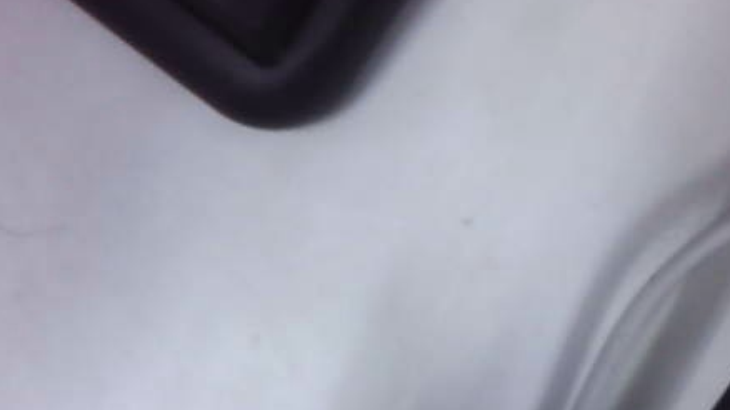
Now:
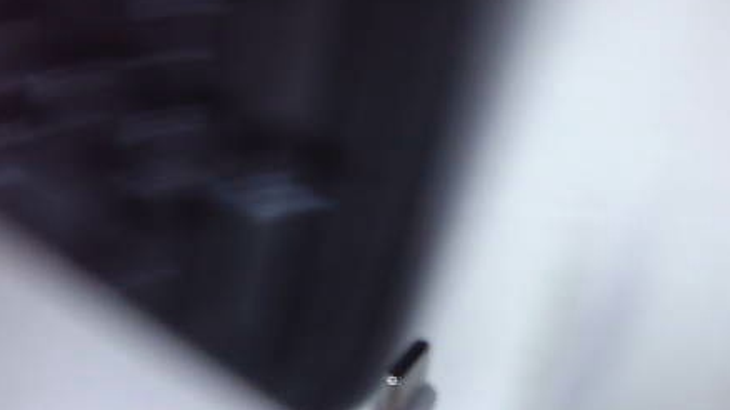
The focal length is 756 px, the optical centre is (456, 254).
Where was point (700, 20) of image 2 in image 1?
out of view
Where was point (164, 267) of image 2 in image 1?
out of view
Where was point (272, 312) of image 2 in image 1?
out of view
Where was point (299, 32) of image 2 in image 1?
out of view
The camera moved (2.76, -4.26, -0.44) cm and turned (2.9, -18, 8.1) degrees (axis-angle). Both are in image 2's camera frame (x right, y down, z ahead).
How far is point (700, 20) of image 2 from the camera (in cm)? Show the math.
In image 1: out of view, so can't triangulate
Estimated depth ~ 11.3 cm
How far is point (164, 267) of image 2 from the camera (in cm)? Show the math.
In image 1: out of view, so can't triangulate
Estimated depth ~ 13.8 cm
